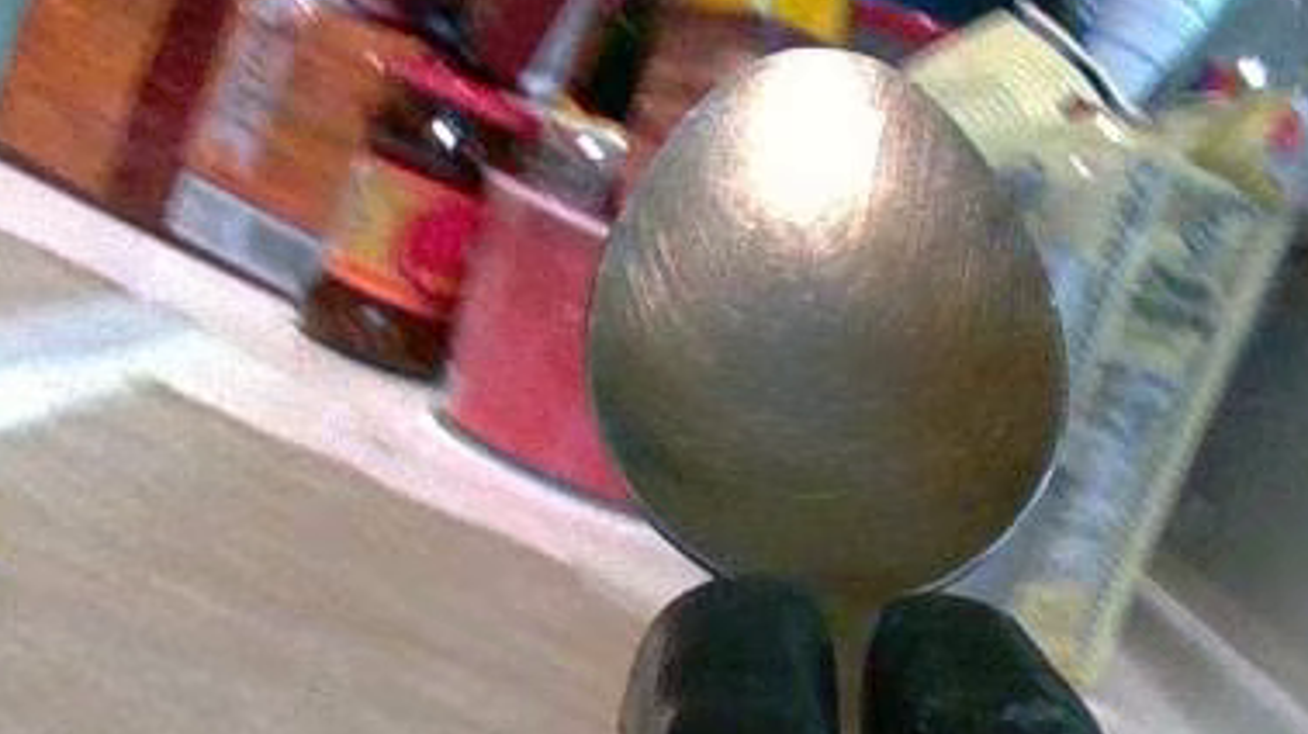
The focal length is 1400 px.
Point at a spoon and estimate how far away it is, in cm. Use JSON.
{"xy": [825, 323], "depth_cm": 12.3}
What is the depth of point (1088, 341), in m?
0.456
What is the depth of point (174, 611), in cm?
23.4
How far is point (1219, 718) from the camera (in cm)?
49.4
